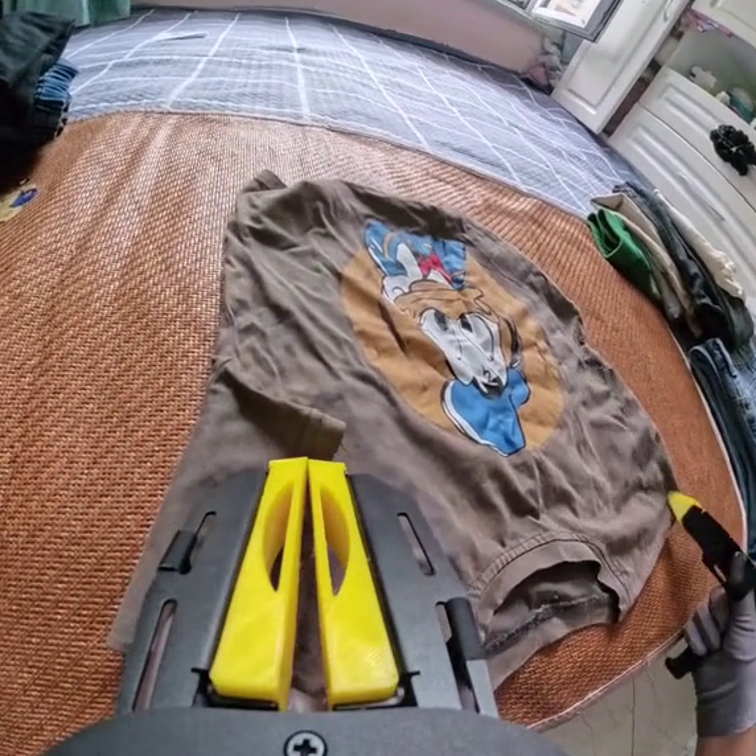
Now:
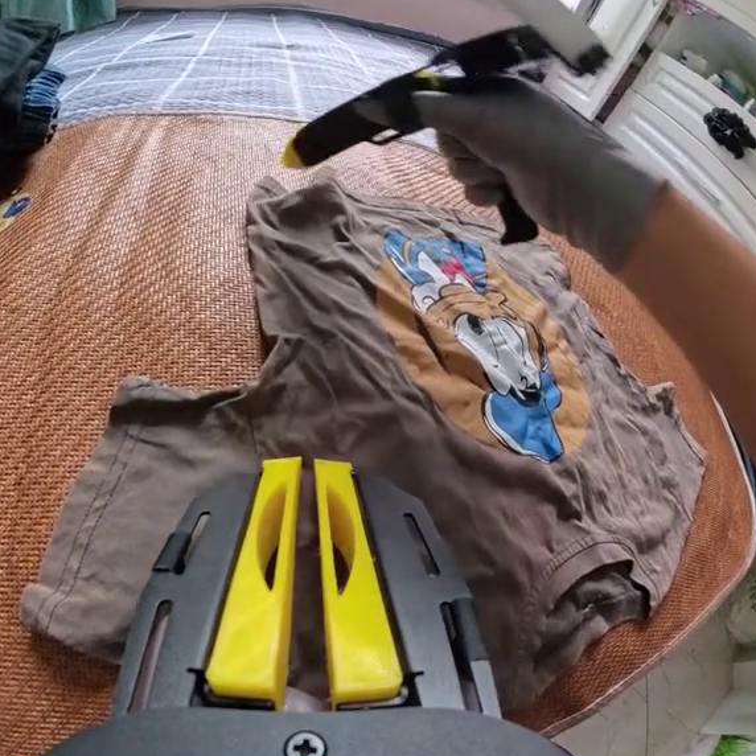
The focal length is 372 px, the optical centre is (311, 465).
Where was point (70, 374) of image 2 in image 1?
[68, 359]
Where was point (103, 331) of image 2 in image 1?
[102, 319]
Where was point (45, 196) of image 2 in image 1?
[52, 187]
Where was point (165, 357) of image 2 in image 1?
[161, 347]
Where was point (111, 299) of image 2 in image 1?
[111, 289]
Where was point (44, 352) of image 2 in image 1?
[44, 337]
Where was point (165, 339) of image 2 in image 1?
[162, 329]
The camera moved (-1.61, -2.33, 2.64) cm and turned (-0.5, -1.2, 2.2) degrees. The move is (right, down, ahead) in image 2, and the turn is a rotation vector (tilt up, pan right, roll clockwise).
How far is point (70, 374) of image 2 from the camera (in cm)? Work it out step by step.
Same point in image 1: (68, 359)
Lens distortion: too large to triangulate
Depth by eye: about 62.8 cm
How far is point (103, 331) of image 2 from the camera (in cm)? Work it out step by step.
Same point in image 1: (102, 319)
Lens distortion: too large to triangulate
Depth by eye: about 67.7 cm
